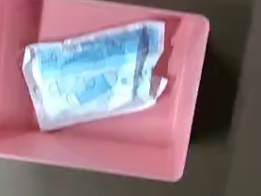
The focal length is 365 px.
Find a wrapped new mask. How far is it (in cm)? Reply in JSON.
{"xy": [93, 74], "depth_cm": 57.8}
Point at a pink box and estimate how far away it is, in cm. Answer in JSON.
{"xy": [75, 155], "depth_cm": 55.9}
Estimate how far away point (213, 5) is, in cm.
58.3
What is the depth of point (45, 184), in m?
0.648
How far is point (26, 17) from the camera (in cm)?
59.1
